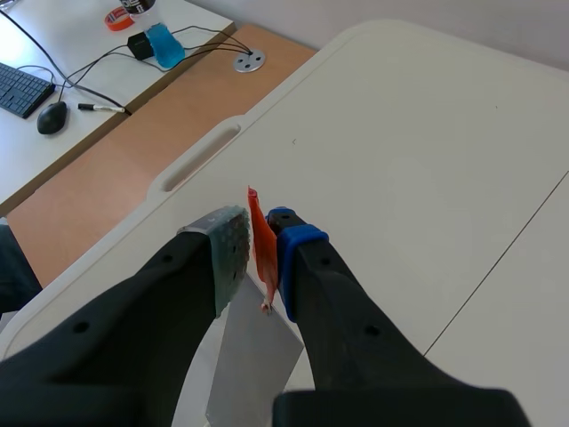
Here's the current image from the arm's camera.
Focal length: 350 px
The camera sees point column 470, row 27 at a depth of four hundred seventy-four millimetres.
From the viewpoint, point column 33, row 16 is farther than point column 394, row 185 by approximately eight hundred thirty-seven millimetres.
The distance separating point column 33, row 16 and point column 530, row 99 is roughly one thousand four hundred forty-four millimetres.
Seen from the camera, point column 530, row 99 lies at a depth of three hundred two millimetres.
